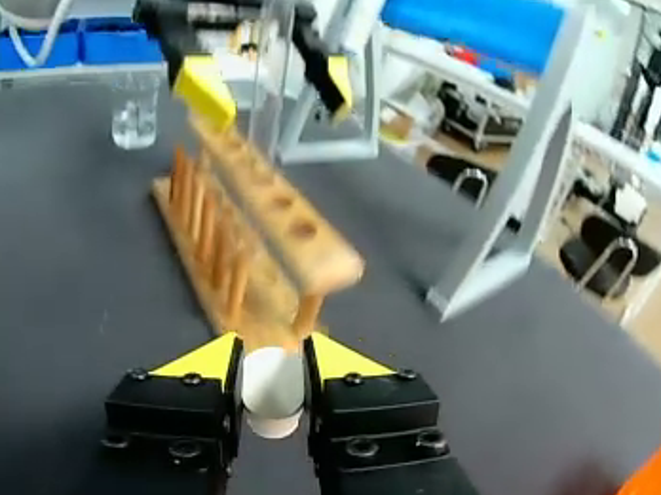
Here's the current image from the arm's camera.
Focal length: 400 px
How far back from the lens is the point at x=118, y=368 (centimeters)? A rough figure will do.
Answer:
22 cm.
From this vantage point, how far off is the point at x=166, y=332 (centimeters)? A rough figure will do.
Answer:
26 cm.
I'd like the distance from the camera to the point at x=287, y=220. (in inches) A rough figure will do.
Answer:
10 in.
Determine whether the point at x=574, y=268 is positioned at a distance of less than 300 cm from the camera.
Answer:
Yes.
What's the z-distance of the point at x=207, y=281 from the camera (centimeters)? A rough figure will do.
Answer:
29 cm.
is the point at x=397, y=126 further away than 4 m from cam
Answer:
No.
